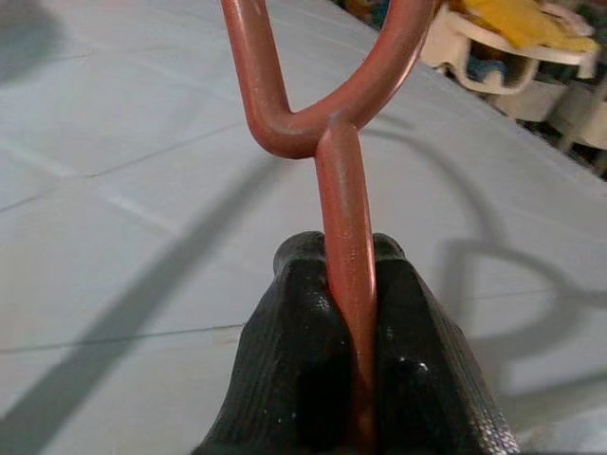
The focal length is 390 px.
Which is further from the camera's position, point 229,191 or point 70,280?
point 229,191

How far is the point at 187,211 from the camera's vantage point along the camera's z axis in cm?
16.5

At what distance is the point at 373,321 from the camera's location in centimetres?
6.6

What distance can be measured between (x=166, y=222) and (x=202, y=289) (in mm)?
37

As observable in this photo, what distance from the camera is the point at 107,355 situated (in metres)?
0.115

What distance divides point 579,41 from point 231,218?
1.140 meters

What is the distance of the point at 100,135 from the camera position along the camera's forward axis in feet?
0.630

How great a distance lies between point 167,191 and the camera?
6.75 inches

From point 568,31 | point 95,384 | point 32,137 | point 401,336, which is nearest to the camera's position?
point 401,336

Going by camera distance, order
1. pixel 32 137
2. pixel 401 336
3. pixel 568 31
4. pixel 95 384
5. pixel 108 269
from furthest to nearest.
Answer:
pixel 568 31 → pixel 32 137 → pixel 108 269 → pixel 95 384 → pixel 401 336

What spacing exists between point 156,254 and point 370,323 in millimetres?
102

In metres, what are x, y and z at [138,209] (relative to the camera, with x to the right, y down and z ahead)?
(-0.067, -0.006, 0.158)

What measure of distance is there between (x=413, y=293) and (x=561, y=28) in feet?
3.911

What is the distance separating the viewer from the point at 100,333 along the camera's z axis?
11.5cm

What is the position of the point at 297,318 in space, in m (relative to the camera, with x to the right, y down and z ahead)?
(-0.001, 0.015, 0.061)

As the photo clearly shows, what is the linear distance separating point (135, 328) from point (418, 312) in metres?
0.091

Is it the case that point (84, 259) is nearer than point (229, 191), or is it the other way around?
point (84, 259)

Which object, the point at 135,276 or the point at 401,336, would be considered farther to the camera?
the point at 135,276

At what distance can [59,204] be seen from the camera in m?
0.151

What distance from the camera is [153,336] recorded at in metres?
0.124

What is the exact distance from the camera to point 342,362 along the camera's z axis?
60 mm

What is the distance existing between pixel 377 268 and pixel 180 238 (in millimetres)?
100

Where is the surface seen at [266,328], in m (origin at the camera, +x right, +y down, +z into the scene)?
(-0.006, 0.017, 0.062)
